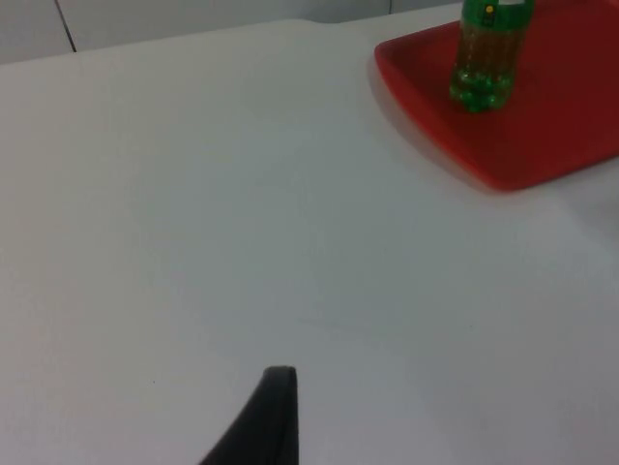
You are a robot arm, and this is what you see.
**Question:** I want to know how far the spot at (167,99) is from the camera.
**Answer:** approximately 64.6 cm

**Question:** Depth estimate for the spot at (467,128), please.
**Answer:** approximately 60.1 cm

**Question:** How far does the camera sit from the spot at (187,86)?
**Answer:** approximately 66.1 cm

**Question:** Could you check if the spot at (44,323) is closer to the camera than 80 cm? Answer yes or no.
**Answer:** yes

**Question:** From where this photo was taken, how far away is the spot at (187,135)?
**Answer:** approximately 60.7 cm

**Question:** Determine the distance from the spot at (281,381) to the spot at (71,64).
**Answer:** approximately 68.5 cm

